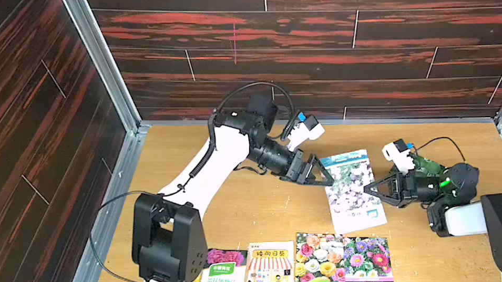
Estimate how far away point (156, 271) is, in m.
0.56
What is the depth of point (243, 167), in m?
0.75
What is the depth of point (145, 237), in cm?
54.5
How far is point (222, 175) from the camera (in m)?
0.62
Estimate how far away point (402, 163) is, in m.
0.86
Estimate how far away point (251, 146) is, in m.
0.69
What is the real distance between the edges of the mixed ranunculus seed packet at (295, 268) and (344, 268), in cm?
11.8
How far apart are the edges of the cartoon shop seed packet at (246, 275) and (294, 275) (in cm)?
11.4
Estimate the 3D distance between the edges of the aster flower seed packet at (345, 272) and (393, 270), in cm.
11.4
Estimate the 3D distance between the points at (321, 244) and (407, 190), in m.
0.27
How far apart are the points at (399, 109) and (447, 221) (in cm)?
52.5
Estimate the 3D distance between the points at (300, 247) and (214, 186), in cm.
41.3
